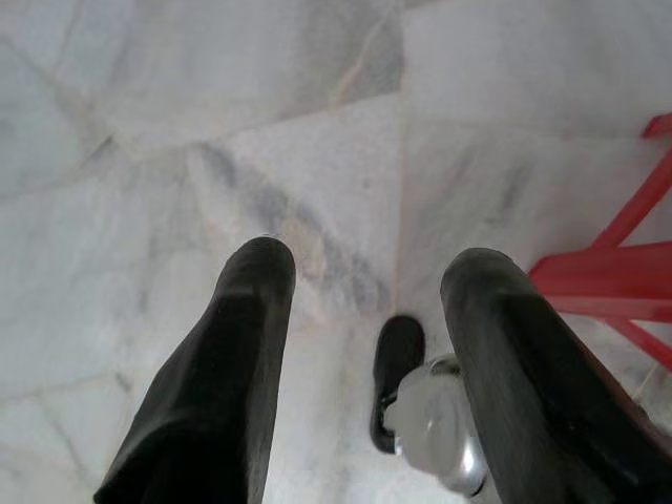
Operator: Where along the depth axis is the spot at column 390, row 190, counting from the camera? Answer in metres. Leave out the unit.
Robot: 0.660
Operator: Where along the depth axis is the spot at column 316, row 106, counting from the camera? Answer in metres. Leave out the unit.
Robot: 0.677
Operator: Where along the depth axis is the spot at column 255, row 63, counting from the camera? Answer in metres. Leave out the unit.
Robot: 0.690
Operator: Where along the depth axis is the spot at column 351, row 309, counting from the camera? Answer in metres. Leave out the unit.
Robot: 0.650
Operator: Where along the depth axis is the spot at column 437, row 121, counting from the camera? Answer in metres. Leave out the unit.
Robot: 0.664
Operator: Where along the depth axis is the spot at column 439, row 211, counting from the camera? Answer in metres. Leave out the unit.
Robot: 0.654
